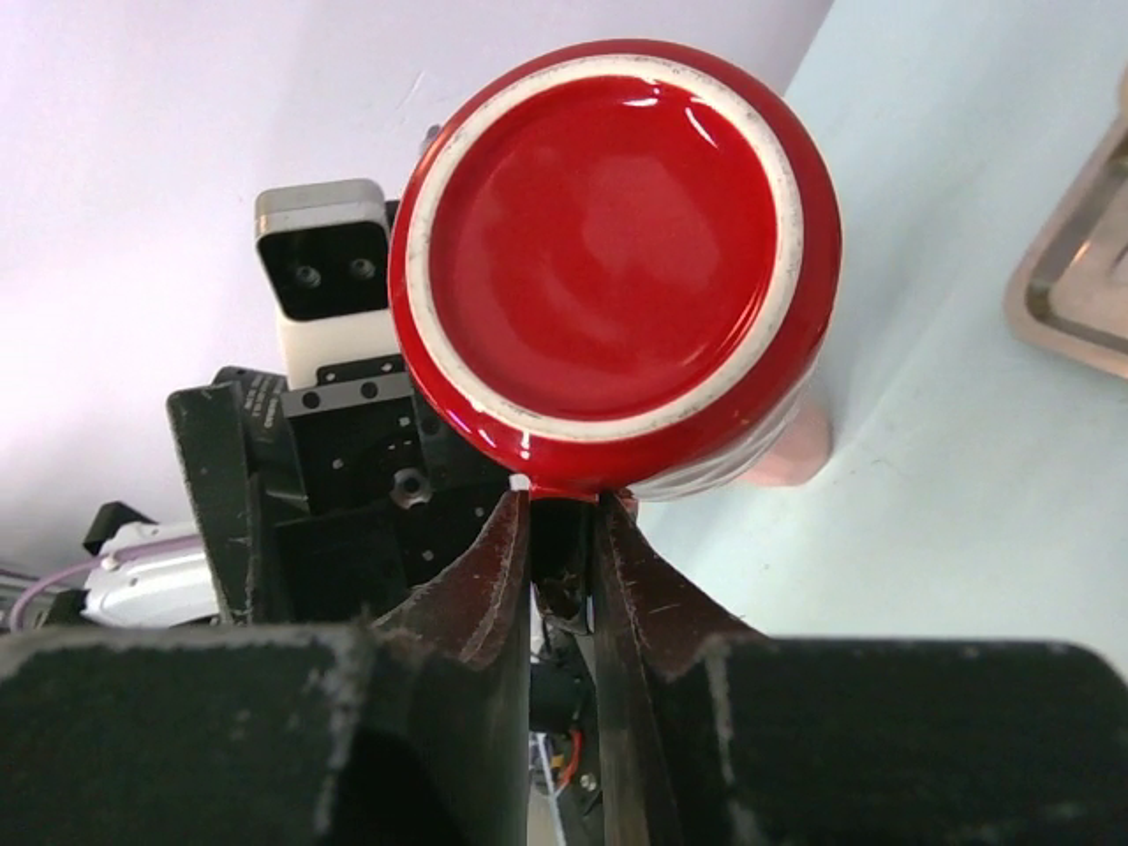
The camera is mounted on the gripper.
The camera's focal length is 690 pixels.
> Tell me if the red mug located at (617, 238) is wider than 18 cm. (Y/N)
N.
